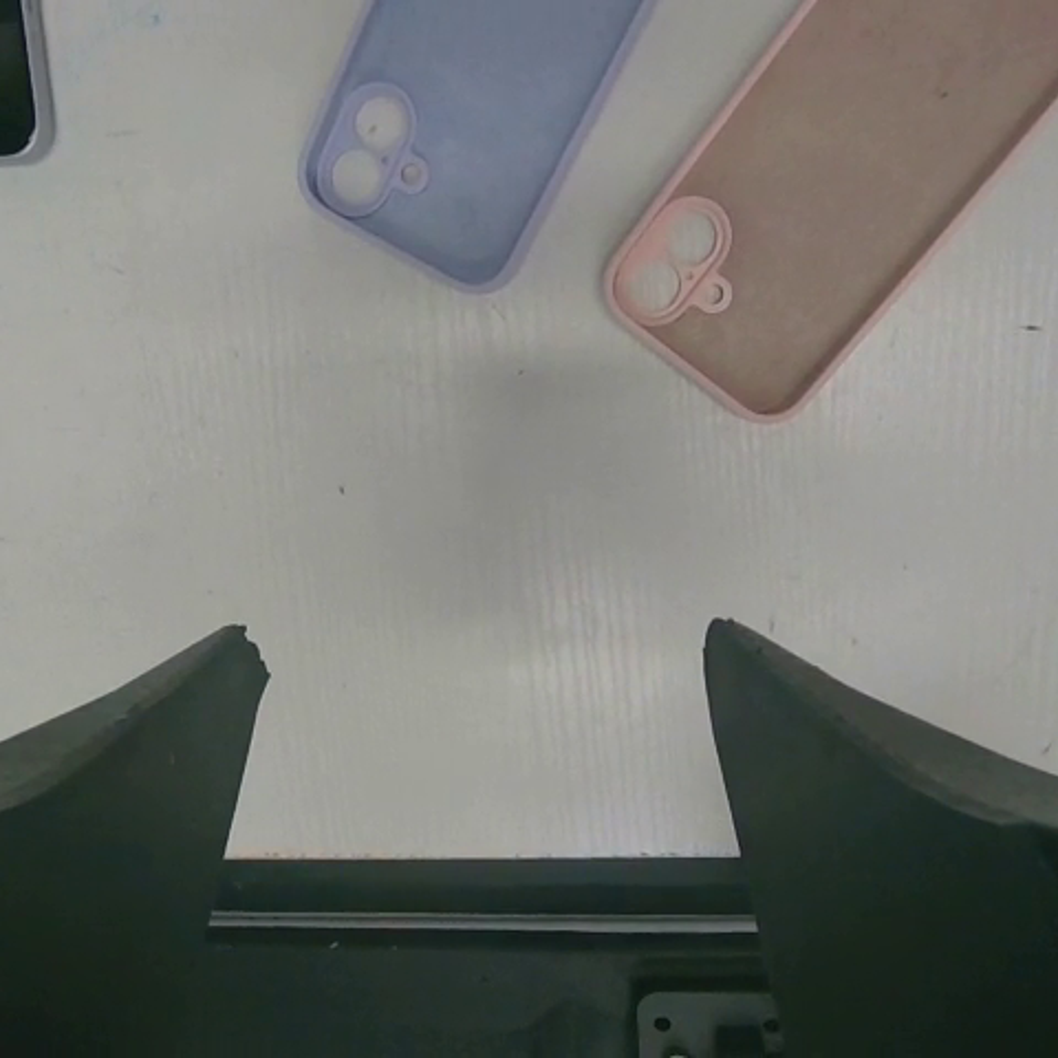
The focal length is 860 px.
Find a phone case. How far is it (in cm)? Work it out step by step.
Location: (865, 133)
Opposite edges: (756, 69), (948, 227)
Size in the image = sqrt((948 - 756)^2 + (227 - 69)^2) = 249 px
True size: about 7.4 cm
Distance from the camera = focal length * true size / size in the image = 860 * 7.4 / 249 = 25.6 cm
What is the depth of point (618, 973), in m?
0.327
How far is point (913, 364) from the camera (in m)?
0.267
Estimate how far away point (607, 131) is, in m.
0.262
